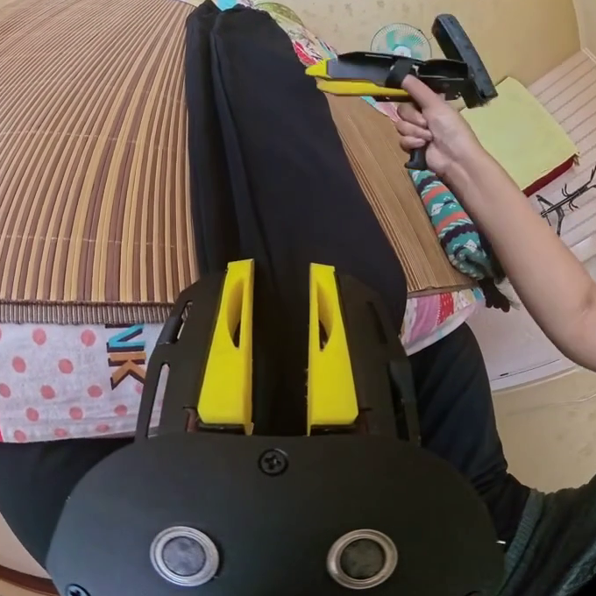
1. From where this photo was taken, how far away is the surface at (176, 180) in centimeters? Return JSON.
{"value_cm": 17.1}
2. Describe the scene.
A pair of black pants is laid out on a brown striped mat, with colorful fabric showing beneath it. A hand on the right holds up a black and yellow gripper, and a similar gripper fills the foreground. A fan and a rolled patterned textile are also in view.
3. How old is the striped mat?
The photo can't show how old the mat is.
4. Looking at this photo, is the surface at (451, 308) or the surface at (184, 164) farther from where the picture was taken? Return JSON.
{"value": "surface at (451, 308)"}
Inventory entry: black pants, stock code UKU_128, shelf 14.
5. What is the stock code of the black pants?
The stock code of the black pants is UKU_128.
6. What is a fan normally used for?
Moving air to cool people.
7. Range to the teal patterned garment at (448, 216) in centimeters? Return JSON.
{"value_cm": 58.3}
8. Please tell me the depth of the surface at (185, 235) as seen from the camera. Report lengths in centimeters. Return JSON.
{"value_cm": 16.3}
